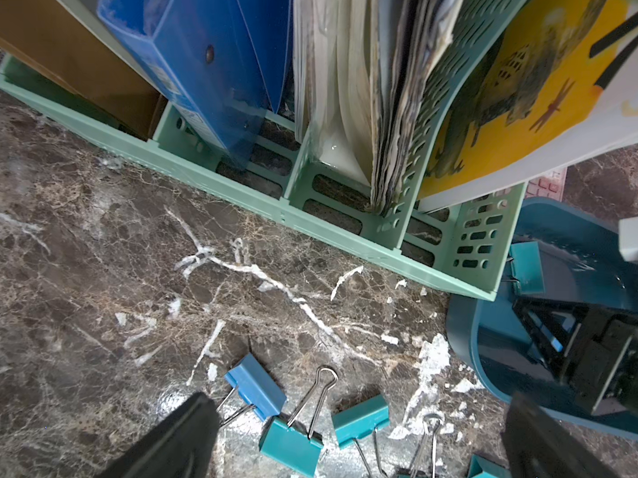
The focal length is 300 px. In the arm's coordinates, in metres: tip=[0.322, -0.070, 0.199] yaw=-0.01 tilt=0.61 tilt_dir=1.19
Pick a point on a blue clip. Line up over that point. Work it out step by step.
Blue clip: pixel (249, 380)
Going straight down, the gripper lands at: (307, 318)
Gap right in the picture ≈ -0.048 m
Gap up in the picture ≈ -0.042 m
Picture right, in the arm's axes = (cos(yaw), sin(yaw)) = (cos(-0.01), sin(-0.01)) = (1.000, -0.010)
Picture up, in the arm's axes = (-sin(yaw), cos(yaw)) = (0.010, 1.000)
Move = gap right · picture right + gap up · picture up = -0.048 · (1.000, -0.010) + (-0.042) · (0.010, 1.000) = (-0.048, -0.042) m
Target = tip + move = (0.322, -0.070) + (-0.048, -0.042) = (0.274, -0.112) m
Distance to move = √((-0.048)² + (-0.042)²) = 0.064 m
Lined up already (within 0.02 m)? 0.064 ≥ 0.02, so no
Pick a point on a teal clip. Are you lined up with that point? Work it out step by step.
Teal clip: pixel (294, 449)
Going straight down, the gripper lands at: (307, 318)
Gap right in the picture ≈ -0.010 m
Gap up in the picture ≈ -0.101 m
Picture right, in the arm's axes = (cos(yaw), sin(yaw)) = (cos(-0.01), sin(-0.01)) = (1.000, -0.010)
Picture up, in the arm's axes = (-sin(yaw), cos(yaw)) = (0.010, 1.000)
Move = gap right · picture right + gap up · picture up = -0.010 · (1.000, -0.010) + (-0.101) · (0.010, 1.000) = (-0.011, -0.101) m
Target = tip + move = (0.322, -0.070) + (-0.011, -0.101) = (0.311, -0.171) m
Distance to move = √((-0.011)² + (-0.101)²) = 0.102 m
Lined up (within 0.02 m)? 0.102 ≥ 0.02, so no
